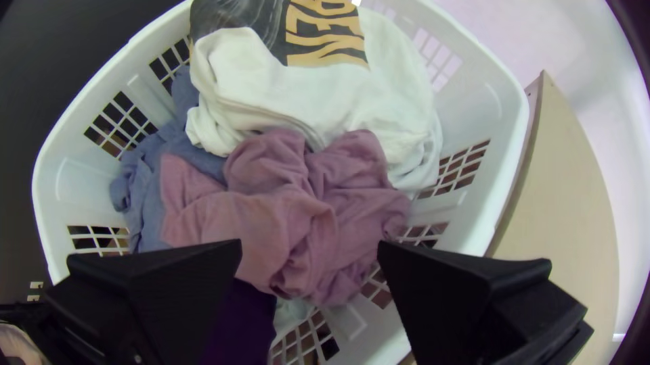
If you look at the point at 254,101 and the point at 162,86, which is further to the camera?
the point at 162,86

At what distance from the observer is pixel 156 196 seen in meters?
0.228

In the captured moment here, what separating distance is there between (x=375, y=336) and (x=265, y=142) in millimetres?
173

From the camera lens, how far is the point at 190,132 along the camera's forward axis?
8.46 inches

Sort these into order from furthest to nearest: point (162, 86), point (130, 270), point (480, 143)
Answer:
point (162, 86) → point (480, 143) → point (130, 270)

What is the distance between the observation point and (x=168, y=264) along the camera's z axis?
5.4 cm

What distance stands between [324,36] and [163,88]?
0.753 ft

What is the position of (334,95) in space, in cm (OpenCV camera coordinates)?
(2.6, -9.0, 21.7)

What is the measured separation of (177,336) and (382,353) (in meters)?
0.129

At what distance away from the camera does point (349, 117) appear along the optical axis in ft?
0.748

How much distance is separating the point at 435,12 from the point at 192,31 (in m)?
0.296

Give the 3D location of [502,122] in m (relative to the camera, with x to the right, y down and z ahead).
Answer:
(0.234, -0.078, 0.201)

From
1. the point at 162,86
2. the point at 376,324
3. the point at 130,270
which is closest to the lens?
the point at 130,270

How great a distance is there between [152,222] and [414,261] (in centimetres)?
26.5

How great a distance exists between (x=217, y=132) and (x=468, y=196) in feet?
0.799

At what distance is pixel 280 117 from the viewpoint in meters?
0.193

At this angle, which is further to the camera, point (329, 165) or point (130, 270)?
point (329, 165)

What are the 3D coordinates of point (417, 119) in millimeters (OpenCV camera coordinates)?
(124, -77, 239)

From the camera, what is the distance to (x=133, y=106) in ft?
0.782

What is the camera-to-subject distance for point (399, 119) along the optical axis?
9.38 inches

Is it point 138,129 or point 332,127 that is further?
point 138,129

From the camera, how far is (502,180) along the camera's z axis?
0.496ft

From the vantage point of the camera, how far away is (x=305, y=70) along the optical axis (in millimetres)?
225
